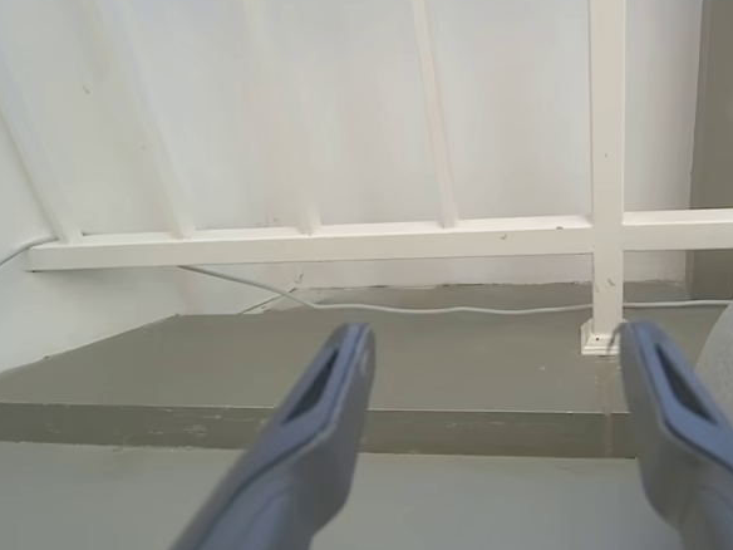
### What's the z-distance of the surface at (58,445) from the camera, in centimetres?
Maybe 98.8 cm.

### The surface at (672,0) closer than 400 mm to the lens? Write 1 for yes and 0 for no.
0

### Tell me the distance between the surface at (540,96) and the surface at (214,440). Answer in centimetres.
About 68.5 cm apart.

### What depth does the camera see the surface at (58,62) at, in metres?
Roughly 0.943 m.

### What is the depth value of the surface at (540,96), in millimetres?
Around 905 mm.

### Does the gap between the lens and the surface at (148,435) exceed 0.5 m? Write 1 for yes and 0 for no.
1

